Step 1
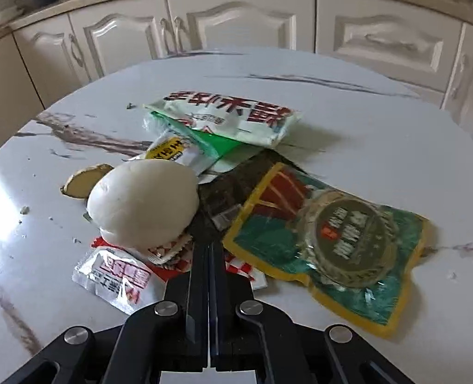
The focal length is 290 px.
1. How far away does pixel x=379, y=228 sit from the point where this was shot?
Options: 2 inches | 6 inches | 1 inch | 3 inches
6 inches
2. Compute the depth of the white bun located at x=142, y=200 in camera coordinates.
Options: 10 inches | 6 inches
6 inches
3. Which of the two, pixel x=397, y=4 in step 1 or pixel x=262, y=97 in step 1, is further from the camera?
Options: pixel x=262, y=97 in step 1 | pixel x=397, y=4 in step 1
pixel x=397, y=4 in step 1
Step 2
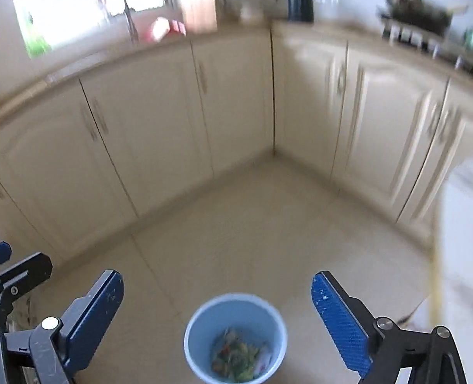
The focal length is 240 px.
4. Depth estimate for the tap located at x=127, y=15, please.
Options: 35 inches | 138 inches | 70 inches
35 inches
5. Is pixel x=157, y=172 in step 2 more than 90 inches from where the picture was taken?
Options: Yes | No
No
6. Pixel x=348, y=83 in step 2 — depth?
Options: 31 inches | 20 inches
31 inches
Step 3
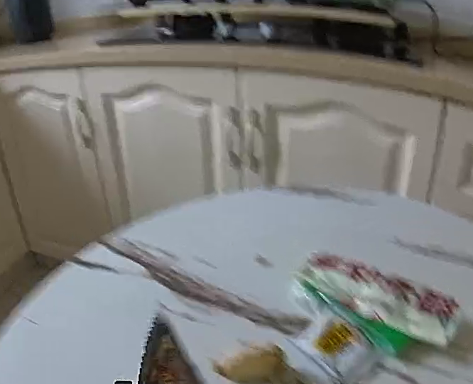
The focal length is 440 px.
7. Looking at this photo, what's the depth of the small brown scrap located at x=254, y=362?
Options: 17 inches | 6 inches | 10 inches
10 inches
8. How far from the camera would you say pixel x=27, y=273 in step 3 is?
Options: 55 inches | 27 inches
55 inches
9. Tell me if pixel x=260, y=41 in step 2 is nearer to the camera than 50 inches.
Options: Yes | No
Yes
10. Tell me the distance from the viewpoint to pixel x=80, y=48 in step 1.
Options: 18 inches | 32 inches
32 inches
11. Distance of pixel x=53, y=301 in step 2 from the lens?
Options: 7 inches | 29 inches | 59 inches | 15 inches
29 inches
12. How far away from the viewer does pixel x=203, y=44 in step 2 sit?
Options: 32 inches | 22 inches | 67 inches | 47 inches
32 inches
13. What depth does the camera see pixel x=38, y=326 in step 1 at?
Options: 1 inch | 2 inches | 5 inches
5 inches
